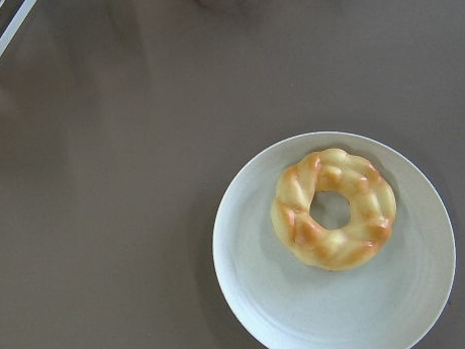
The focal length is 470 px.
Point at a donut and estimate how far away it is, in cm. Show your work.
Location: (328, 170)
Opposite edges: (292, 165), (375, 254)
Span in pixels = sqrt((375 - 292)**2 + (254 - 165)**2) = 122 px
Physical span ~ 10.1 cm
Distance = focal length * physical span / span in pixels = 470 * 10.1 / 122 = 38.9 cm
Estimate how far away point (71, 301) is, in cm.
43.0
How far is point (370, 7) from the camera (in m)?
0.454
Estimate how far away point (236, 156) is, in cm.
44.1
